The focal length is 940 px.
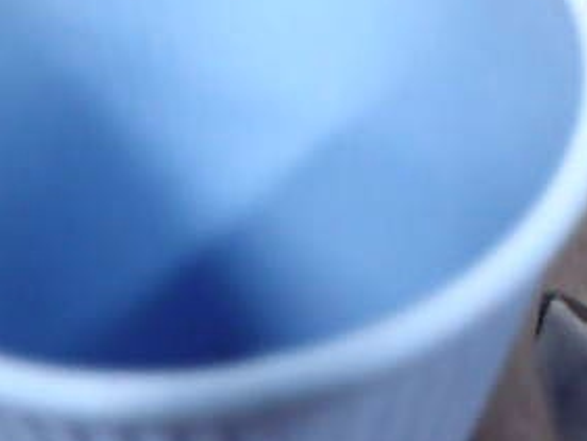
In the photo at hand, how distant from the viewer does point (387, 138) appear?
0.442 feet

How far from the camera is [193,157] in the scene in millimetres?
150

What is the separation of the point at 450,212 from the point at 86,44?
0.181ft

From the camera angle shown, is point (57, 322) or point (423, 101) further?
point (57, 322)

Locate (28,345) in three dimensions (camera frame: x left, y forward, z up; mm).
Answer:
(39, 139, -19)

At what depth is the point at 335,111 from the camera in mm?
139

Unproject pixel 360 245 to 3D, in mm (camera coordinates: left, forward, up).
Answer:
(-11, 152, -4)

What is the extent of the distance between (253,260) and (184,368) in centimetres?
2.7

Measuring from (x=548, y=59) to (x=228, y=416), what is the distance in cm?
5.0

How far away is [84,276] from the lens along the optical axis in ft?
0.49

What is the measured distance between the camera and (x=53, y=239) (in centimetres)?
14.0

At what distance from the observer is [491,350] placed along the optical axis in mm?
88

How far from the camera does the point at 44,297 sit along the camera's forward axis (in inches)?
5.56

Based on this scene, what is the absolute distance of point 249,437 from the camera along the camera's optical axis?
7.5 centimetres

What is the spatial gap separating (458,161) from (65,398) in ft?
0.22

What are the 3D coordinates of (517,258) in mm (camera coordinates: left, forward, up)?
(-17, 76, -3)

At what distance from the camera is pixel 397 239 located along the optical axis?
0.14 m

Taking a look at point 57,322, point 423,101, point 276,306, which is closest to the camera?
point 423,101

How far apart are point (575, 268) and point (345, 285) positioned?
0.215 ft

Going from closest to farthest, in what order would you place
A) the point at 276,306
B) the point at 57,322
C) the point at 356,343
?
the point at 356,343
the point at 57,322
the point at 276,306

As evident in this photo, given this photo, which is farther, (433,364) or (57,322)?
(57,322)

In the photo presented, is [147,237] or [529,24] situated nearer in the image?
[529,24]

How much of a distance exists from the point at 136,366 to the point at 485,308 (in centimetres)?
10.6
